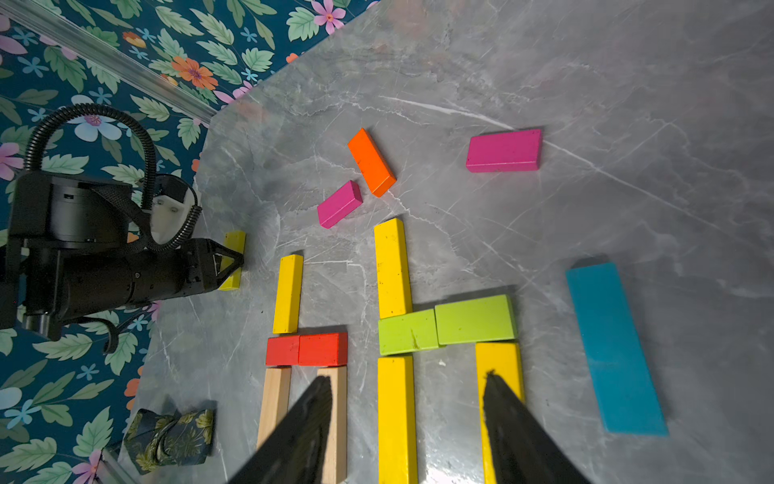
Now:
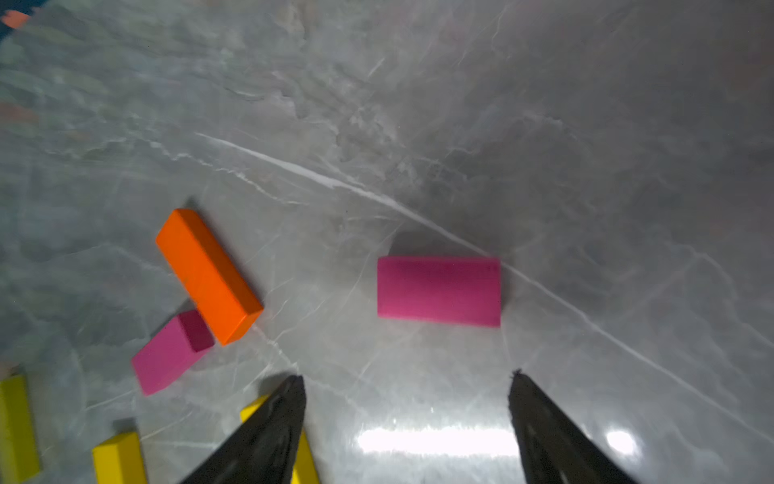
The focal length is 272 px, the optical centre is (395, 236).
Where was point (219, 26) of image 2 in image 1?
[403, 45]
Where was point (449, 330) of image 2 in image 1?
[506, 181]
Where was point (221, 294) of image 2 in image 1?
[377, 167]
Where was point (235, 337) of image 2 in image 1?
[379, 191]
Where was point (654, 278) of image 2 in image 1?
[637, 138]
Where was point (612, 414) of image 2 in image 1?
[602, 218]
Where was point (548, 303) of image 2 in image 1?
[569, 159]
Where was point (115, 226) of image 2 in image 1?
[321, 147]
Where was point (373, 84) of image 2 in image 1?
[484, 60]
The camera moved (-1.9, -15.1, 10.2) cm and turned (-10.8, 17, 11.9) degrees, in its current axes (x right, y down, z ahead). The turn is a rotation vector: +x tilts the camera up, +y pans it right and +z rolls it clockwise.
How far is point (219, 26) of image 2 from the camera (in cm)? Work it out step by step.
Same point in image 1: (403, 45)
Lens distortion: small, but non-square pixels can throw off triangulation
Estimated depth: about 19.4 cm
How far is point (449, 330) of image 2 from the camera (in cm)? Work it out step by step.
Same point in image 1: (506, 181)
Lens distortion: small
Without the rotation = (506, 181) rotated by (10.8, -17, -11.9) degrees = (405, 117)
Parallax in y = 117 - 330 = -213 px
Pixels from centre = 117 - 236 = -119 px
Depth = (focal length * move down - pixels from centre * move ahead) / parallax = (272 * (-15.1) - (-119) * 10.2) / (-213) = (-4107.2 - (-1213.8)) / (-213) = -2893.4 / (-213) = 13.6 cm
